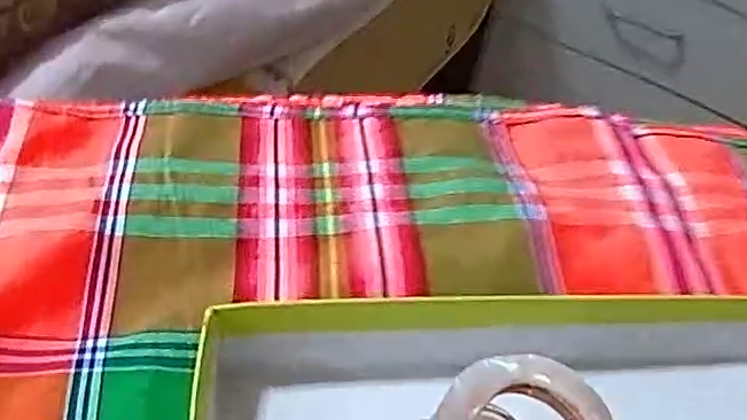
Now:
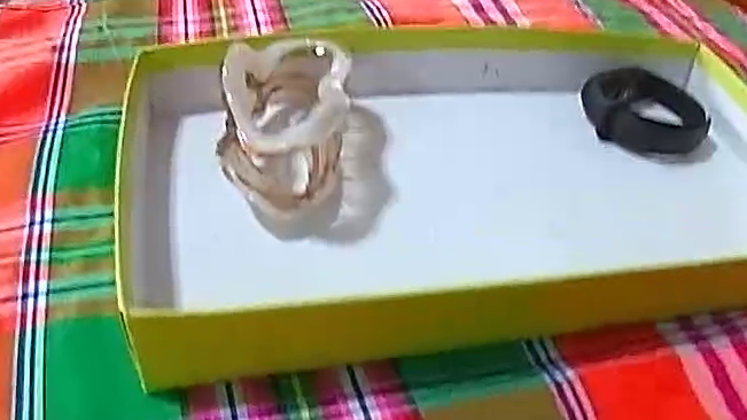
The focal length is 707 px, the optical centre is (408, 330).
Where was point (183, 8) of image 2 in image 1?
[272, 151]
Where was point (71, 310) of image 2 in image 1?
out of view
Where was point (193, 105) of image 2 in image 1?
[283, 362]
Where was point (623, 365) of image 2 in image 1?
out of view
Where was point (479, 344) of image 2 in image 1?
out of view
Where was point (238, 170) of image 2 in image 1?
out of view
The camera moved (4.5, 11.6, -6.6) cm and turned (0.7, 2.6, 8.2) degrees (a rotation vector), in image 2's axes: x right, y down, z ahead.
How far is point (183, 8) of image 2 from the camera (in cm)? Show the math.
Same point in image 1: (272, 151)
Lens distortion: too large to triangulate
Depth ≈ 34.8 cm
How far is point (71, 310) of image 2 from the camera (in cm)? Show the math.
Same point in image 1: out of view, so can't triangulate
Depth ≈ 21.4 cm
